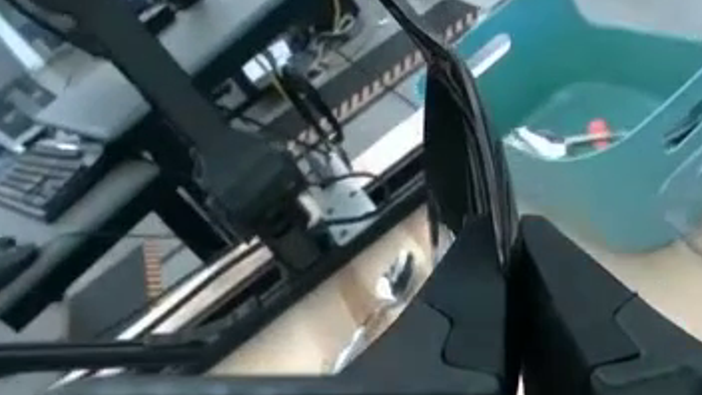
- deeper object, the spot at pixel (44,72) vs the spot at pixel (342,222): The spot at pixel (44,72).
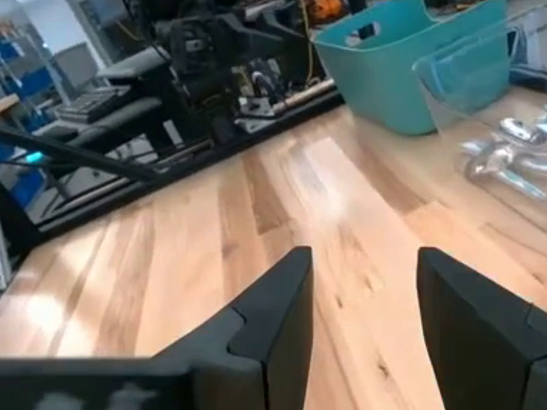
- deeper object, the spot at pixel (444,260) vs the spot at pixel (370,29): The spot at pixel (370,29).
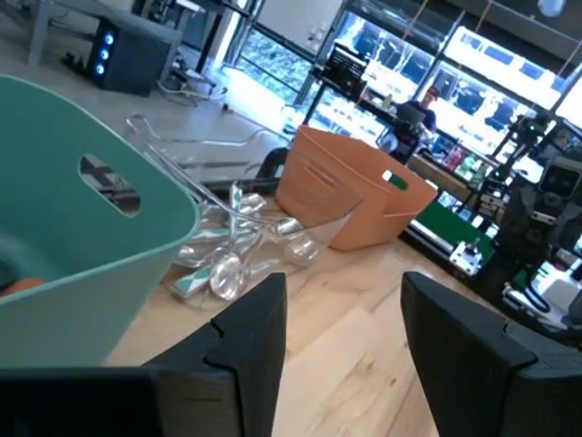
- deeper object, the spot at pixel (35,194) vs the spot at pixel (341,206): The spot at pixel (341,206).
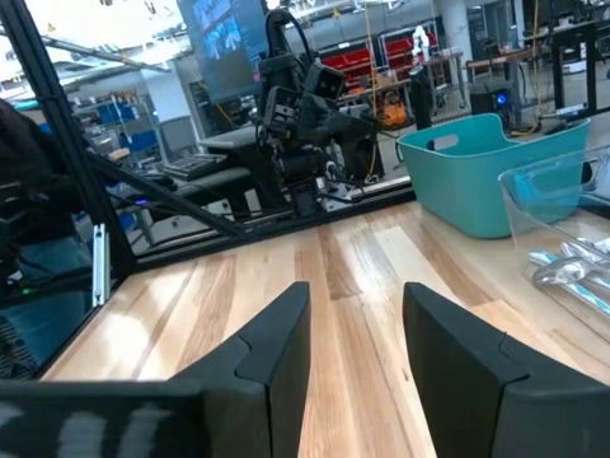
- deeper object, the spot at pixel (299,396) vs the spot at pixel (605,80): The spot at pixel (605,80).
